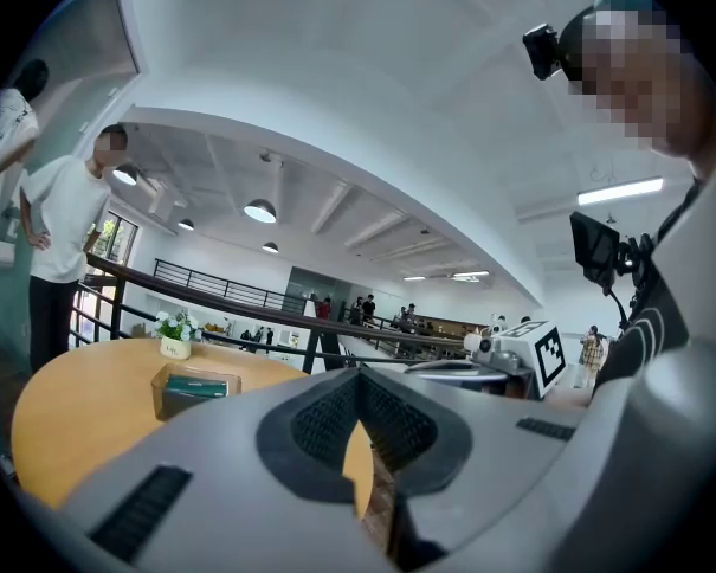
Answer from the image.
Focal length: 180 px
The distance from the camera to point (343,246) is 19.0 feet.
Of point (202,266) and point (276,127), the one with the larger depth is point (202,266).
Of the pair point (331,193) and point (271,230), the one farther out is point (271,230).
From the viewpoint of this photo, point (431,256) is 14.9 feet away.
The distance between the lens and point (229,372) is 1.6 feet.
